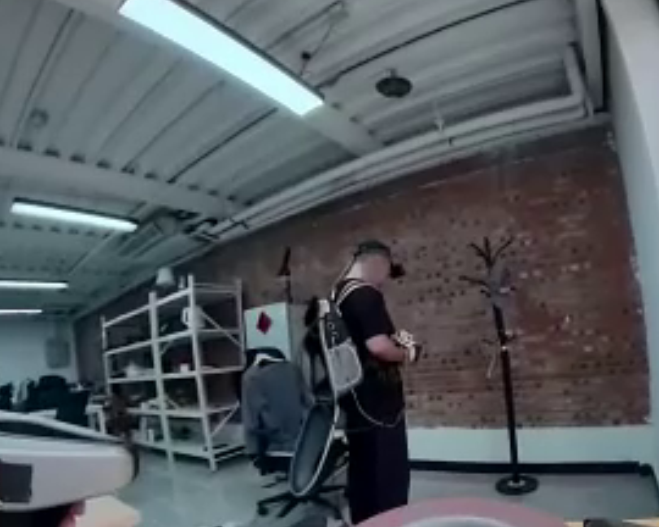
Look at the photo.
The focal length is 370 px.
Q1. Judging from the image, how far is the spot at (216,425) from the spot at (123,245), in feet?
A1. 8.7 ft

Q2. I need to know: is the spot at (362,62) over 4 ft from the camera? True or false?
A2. True

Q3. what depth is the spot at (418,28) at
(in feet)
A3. 7.0 ft

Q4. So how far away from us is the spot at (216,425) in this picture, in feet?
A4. 13.8 ft

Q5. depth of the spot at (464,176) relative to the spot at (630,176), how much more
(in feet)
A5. 3.8 ft

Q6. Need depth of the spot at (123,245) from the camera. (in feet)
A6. 16.4 ft

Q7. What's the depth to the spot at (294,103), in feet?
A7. 7.5 ft

